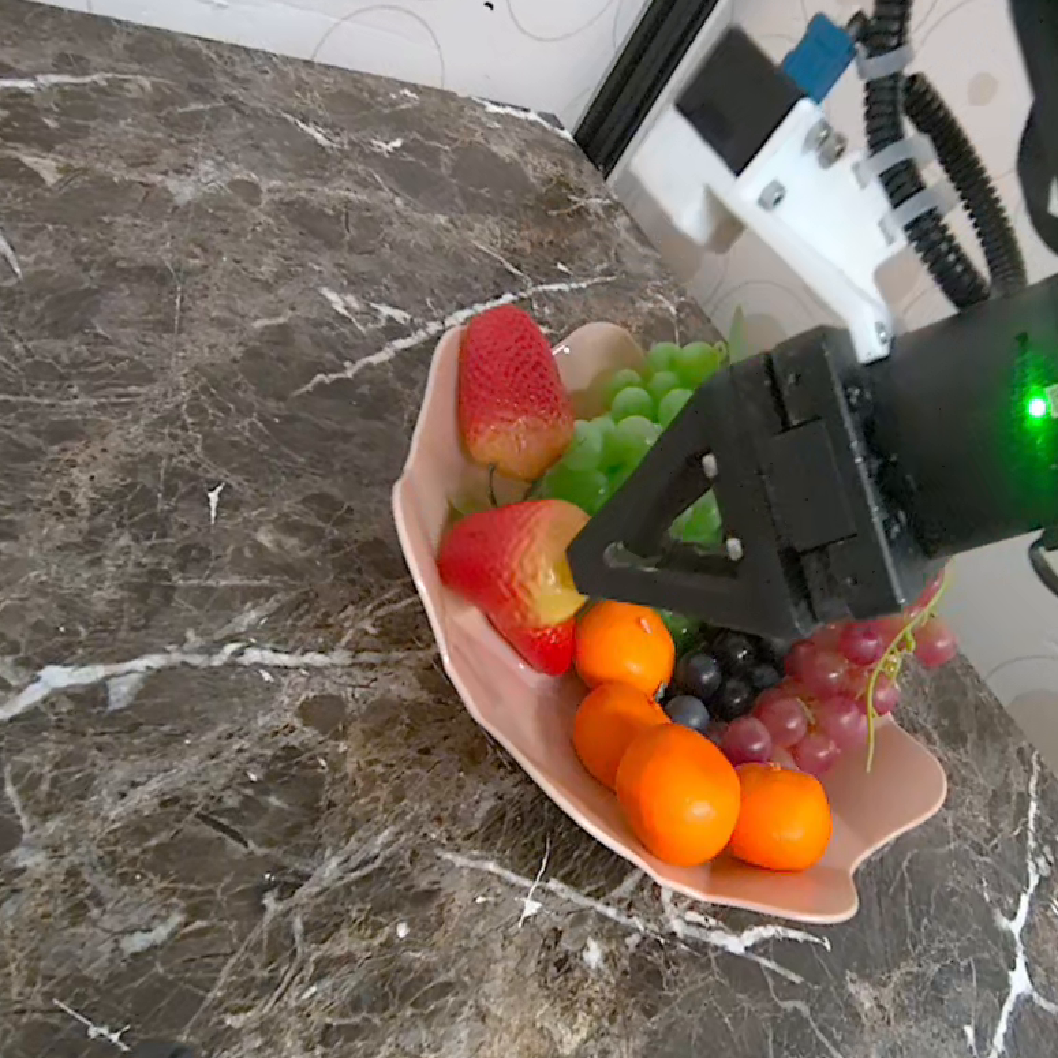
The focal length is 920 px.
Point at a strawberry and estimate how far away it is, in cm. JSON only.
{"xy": [511, 377], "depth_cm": 32.9}
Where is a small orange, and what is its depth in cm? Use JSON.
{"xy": [628, 650], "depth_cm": 35.7}
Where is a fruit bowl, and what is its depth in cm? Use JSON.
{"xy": [883, 792], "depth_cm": 36.3}
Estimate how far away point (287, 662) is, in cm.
30.6
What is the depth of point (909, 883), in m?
0.43
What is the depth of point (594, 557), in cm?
27.2
